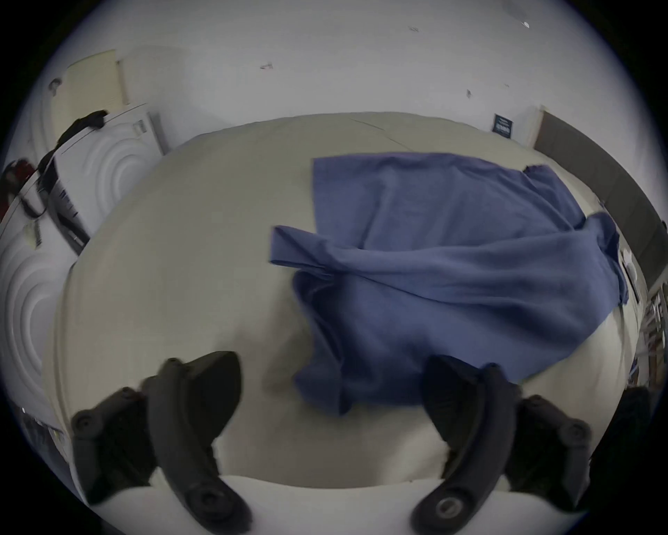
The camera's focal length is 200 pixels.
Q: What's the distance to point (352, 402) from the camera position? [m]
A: I'd estimate 0.096 m.
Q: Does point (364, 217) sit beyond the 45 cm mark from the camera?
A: no
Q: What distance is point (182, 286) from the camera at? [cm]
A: The camera is 15.1 cm from point (182, 286).
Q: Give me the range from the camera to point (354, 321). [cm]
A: Close to 12.3 cm.
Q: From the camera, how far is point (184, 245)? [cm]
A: 18.5 cm or so.
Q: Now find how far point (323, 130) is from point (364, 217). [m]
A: They're about 0.376 m apart.
